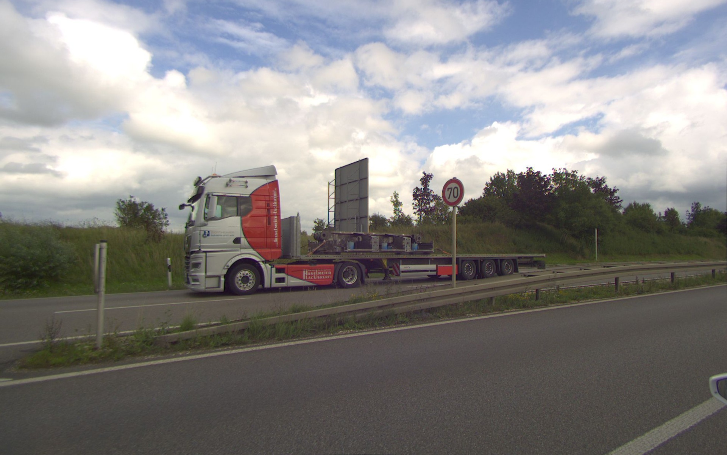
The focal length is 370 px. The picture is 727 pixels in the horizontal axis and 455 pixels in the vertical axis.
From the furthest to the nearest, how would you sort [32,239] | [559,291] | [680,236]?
1. [680,236]
2. [32,239]
3. [559,291]

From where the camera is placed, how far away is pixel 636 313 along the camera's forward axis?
7470 mm

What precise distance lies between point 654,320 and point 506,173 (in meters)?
50.7

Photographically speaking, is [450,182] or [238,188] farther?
[238,188]

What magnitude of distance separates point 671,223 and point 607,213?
40292 millimetres

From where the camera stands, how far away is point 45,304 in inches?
352

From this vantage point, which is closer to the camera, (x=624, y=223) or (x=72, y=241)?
(x=72, y=241)

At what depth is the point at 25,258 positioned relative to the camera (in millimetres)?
12931

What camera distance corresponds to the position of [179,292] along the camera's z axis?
11.0 m

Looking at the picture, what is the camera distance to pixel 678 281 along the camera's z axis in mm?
13464

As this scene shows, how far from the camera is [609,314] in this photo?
7.42 metres

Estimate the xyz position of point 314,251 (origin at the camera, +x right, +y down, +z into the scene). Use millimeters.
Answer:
(-1706, 671, 12386)

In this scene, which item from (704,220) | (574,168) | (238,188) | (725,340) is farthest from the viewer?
(704,220)

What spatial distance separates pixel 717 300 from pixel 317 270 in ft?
35.1

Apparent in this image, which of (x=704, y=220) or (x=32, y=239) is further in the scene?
(x=704, y=220)

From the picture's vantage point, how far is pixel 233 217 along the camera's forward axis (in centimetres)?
1105

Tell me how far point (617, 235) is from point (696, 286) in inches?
1877

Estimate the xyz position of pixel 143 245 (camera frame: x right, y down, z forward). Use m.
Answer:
(-10.39, 0.68, 17.41)

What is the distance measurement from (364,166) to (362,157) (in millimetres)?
514

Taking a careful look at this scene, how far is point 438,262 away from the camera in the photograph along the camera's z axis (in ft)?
50.3

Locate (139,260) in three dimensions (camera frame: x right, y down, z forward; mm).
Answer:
(-10011, 1281, 16442)

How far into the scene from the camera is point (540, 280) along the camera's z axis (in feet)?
30.2

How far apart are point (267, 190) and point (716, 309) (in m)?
11.6
